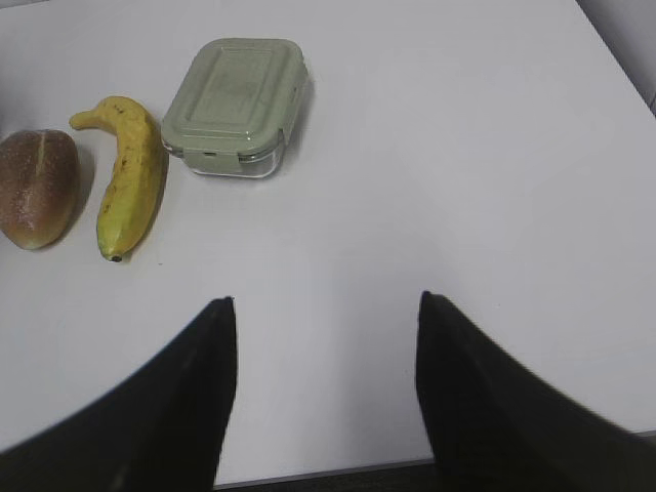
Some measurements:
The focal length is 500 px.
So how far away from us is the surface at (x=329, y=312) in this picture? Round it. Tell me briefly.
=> Around 37 centimeters.
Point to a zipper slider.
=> I don't see the zipper slider anywhere in the frame.
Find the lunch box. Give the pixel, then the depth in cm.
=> (x=238, y=103), 42 centimeters
